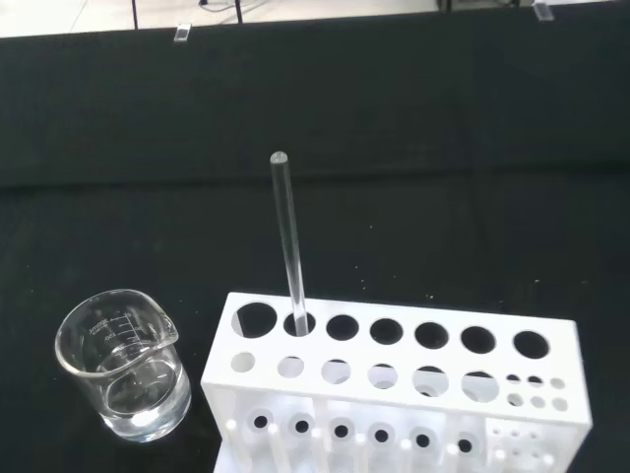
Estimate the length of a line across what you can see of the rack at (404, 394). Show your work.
Actual span ≈ 22.6 cm
Opposite edges: (201, 382), (585, 382)
Span in pixels = 585 - 201 = 384 px
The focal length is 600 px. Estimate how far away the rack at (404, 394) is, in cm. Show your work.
Depth = focal length × actual span / span in pixels = 600 × 22.6 / 384 = 35.3 cm
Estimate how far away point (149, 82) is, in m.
0.77
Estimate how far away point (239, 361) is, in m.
0.38
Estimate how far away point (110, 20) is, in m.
2.49
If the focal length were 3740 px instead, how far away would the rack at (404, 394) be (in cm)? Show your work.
Depth = focal length × actual span / span in pixels = 3740 × 22.6 / 384 = 220.1 cm
